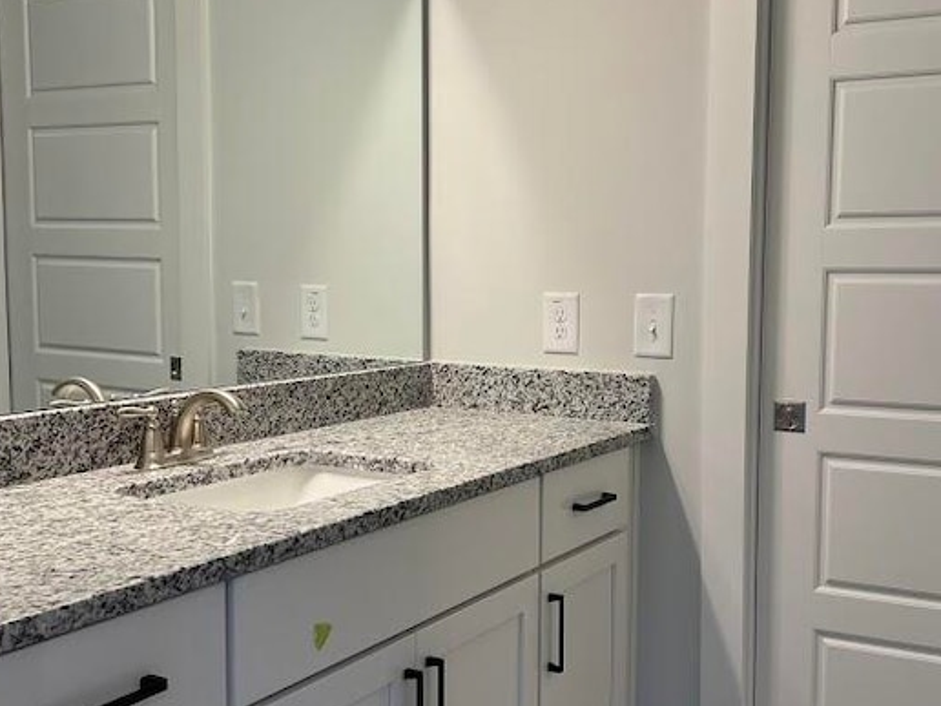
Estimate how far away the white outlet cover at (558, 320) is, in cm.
250.0
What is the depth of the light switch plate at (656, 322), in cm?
240.2
